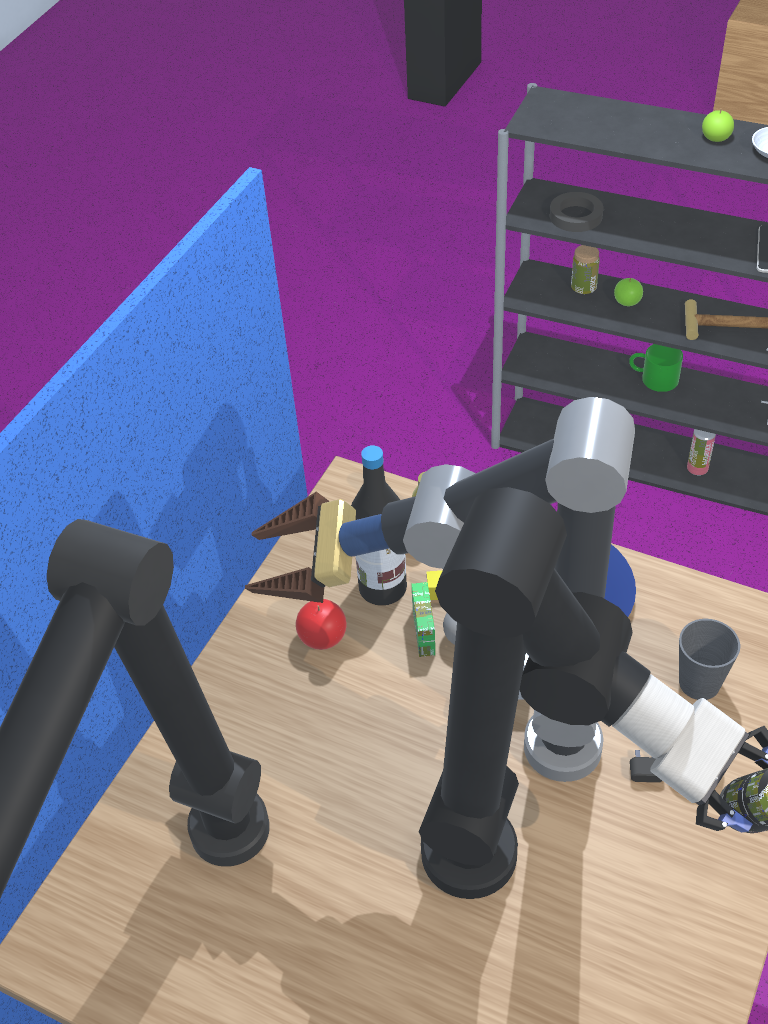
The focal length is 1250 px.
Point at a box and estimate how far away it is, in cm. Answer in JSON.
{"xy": [423, 619], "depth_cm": 183.9}
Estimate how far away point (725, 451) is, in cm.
320.4
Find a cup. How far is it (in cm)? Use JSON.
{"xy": [706, 650], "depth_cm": 181.1}
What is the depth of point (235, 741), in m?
1.79
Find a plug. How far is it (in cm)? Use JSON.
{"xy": [642, 769], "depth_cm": 171.0}
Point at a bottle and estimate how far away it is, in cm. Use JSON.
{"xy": [381, 566], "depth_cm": 187.1}
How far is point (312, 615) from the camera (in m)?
1.85
